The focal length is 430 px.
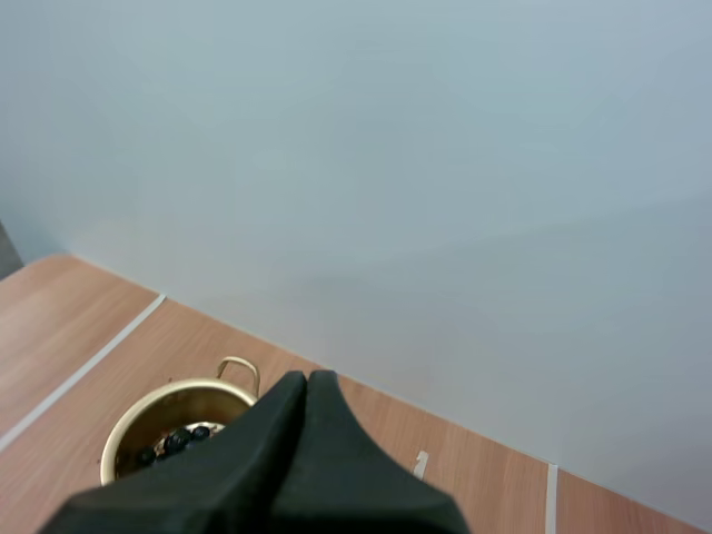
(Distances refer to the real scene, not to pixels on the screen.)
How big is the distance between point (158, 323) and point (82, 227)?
189 millimetres

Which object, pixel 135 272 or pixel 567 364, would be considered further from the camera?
pixel 135 272

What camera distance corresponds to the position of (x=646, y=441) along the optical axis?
0.475 metres

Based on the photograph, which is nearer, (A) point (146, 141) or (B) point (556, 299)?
(B) point (556, 299)

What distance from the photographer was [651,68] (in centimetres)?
28.0

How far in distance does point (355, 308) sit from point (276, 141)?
21.6 centimetres

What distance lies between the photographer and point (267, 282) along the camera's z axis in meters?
0.563

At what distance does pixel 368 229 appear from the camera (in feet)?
1.472

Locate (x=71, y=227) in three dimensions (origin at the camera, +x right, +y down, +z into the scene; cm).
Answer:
(-44.6, -6.8, 66.4)

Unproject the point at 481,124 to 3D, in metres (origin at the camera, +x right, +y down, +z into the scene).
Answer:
(0.097, -0.117, 0.342)

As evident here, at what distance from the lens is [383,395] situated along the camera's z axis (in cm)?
60.6

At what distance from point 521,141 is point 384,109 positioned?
115mm

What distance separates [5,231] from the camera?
0.749 meters

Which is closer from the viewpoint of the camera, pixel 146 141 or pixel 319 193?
pixel 319 193

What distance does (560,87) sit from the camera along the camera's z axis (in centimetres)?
30.5

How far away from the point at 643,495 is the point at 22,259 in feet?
3.454

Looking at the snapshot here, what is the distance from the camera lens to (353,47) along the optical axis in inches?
13.47
